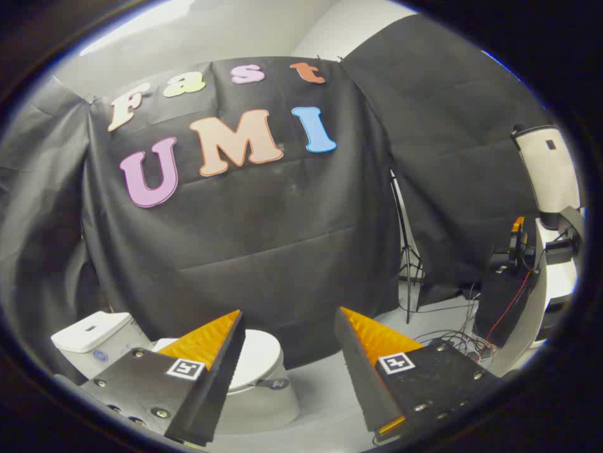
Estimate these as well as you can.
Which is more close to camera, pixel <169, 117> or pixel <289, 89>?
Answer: Pretty sure it's pixel <169, 117>.
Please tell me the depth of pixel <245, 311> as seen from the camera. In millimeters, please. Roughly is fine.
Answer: It's about 749 mm away.
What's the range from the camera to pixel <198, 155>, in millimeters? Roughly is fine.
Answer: 735 mm from the camera.
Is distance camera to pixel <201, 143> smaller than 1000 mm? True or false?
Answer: True
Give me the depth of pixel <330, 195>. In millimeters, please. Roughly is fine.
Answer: Estimated at 866 mm.
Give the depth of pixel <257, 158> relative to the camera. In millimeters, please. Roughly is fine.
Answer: Somewhere near 800 mm.
